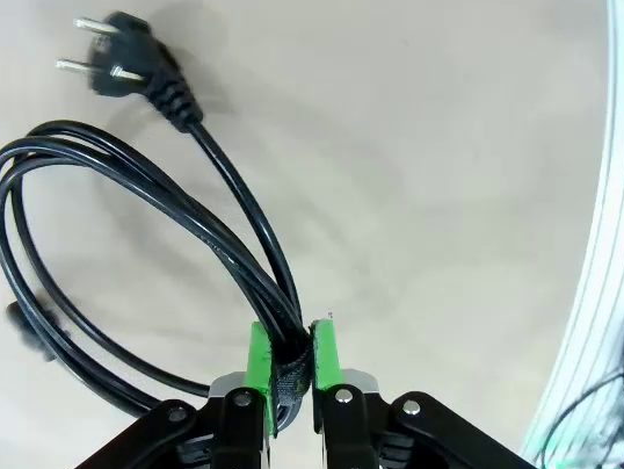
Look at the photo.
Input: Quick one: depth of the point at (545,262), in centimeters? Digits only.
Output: 21.7
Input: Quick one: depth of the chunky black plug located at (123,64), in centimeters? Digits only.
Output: 13.8
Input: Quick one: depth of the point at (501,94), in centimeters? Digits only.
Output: 18.5
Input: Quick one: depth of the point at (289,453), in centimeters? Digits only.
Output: 26.0
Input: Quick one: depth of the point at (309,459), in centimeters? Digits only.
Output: 26.2
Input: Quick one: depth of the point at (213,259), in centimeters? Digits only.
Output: 20.9
